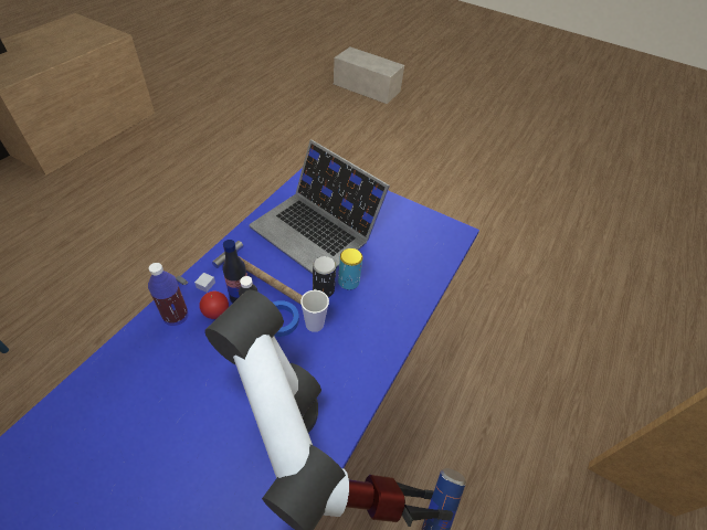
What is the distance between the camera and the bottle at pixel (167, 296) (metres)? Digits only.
1.13
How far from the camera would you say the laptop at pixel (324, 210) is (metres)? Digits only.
1.54
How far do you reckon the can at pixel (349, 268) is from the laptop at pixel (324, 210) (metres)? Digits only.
0.35
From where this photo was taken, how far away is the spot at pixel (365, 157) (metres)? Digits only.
2.87
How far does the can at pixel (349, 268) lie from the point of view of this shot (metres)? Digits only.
1.27
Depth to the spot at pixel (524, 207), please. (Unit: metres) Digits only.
2.67
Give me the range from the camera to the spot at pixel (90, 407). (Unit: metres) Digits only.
1.06
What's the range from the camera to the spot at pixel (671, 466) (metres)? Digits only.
1.45
